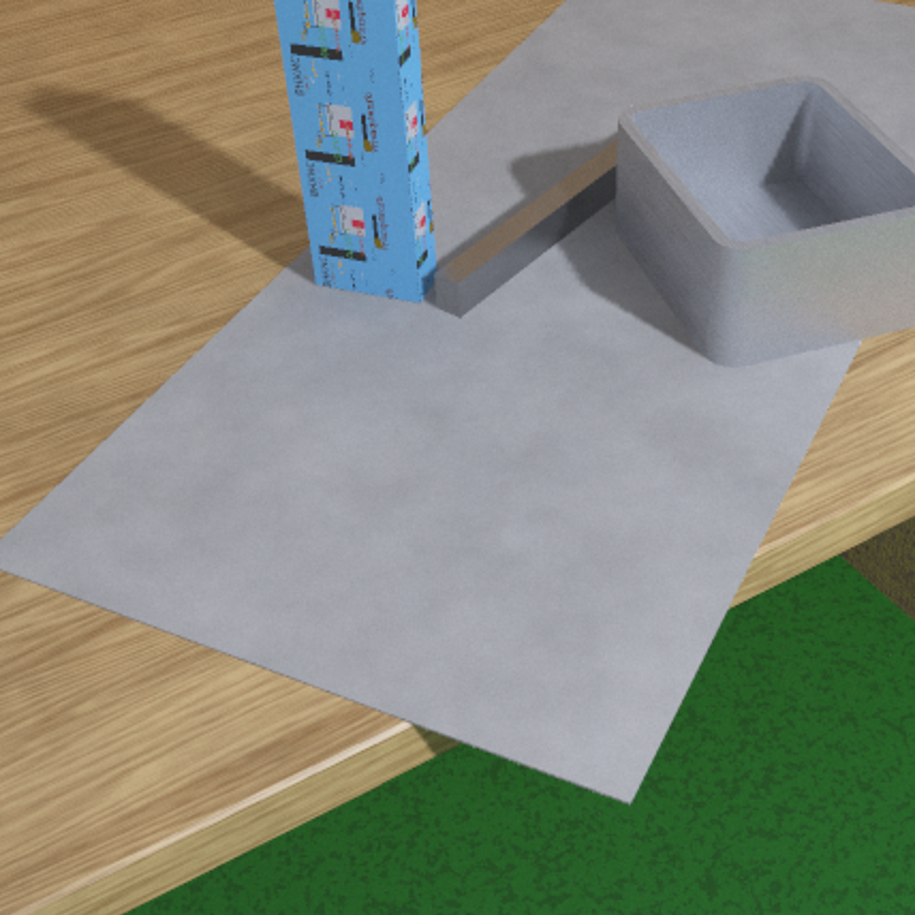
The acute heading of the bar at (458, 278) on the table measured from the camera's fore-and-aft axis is 41 deg.
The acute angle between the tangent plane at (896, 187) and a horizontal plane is 90 deg.
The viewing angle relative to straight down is 49 deg.
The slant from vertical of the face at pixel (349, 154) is 0 deg.
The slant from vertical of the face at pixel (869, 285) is 0 deg.
